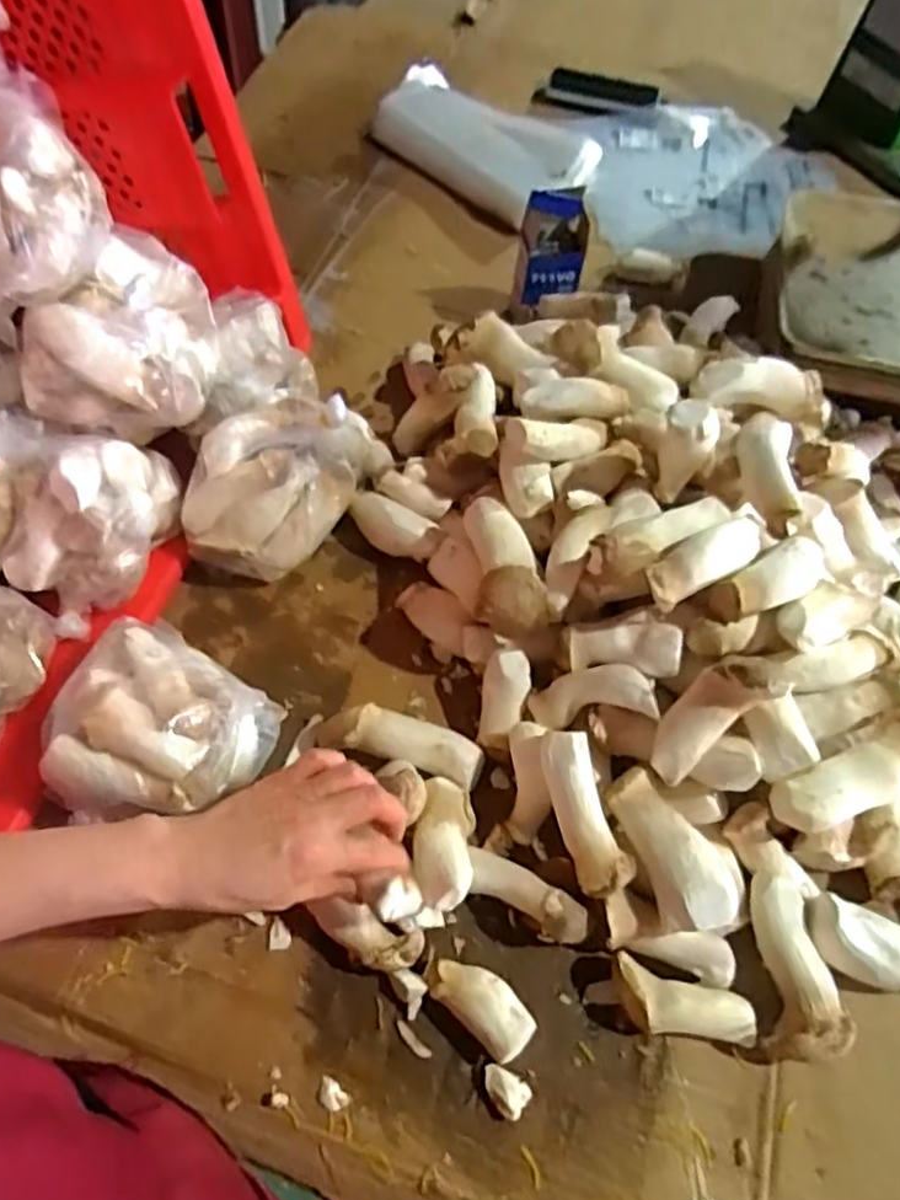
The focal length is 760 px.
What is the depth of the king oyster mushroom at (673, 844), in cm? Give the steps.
Endpoints: (637, 768), (718, 935)
True size ≈ 12.4 cm
Apparent size = √((718 - 637)² + (935 - 768)²) = 186 px
Depth = focal length × true size / apparent size = 760 × 12.4 / 186 = 50.7 cm
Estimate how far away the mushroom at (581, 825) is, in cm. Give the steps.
Endpoints: (552, 731), (612, 893)
True size ≈ 11.6 cm
Apparent size = √((612 - 552)² + (893 - 731)²) = 173 px
Depth = focal length × true size / apparent size = 760 × 11.6 / 173 = 51.0 cm
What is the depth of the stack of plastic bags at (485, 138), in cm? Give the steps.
Endpoints: (383, 95), (583, 187)
True size ≈ 29.1 cm
Apparent size = √((583 - 383)² + (187 - 95)²) = 220 px
Depth = focal length × true size / apparent size = 760 × 29.1 / 220 = 100.5 cm
